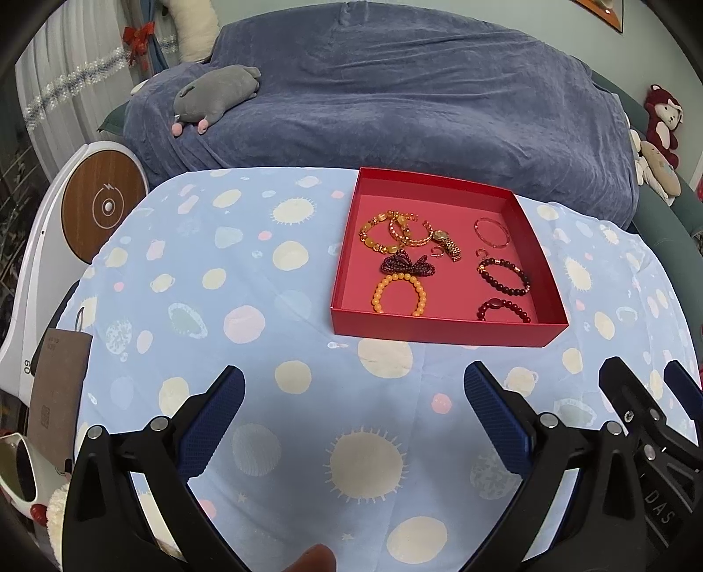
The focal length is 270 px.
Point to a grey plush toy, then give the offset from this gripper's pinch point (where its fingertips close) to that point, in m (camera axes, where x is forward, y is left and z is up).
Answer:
(215,94), offset (0.627, 0.532, 0.780)

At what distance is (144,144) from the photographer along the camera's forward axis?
75.9cm

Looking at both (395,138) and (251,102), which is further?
(251,102)

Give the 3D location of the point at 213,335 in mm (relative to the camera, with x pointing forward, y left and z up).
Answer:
(260, 148, -53)

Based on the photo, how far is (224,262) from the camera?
0.322 metres

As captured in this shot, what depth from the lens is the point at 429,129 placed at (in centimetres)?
73.1

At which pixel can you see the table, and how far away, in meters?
(264, 308), 0.281 meters

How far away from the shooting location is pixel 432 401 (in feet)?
0.726

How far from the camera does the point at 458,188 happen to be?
36.5 cm

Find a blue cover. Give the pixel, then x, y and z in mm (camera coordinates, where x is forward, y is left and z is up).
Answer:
[396, 101], at (848, -167, 701)

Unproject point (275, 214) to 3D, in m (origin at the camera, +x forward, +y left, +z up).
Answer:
(0.380, 0.113, 0.106)

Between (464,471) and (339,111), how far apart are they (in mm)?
985

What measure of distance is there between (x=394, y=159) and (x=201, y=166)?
0.706 metres

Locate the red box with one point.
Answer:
(443, 328)

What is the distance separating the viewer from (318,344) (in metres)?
0.257

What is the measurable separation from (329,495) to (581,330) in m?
0.346

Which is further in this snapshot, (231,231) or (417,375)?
(231,231)

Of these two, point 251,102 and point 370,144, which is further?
point 251,102

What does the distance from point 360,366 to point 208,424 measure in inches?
7.25

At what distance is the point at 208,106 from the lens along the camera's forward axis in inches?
29.79

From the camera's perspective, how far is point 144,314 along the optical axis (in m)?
0.272

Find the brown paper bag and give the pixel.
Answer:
(57, 387)
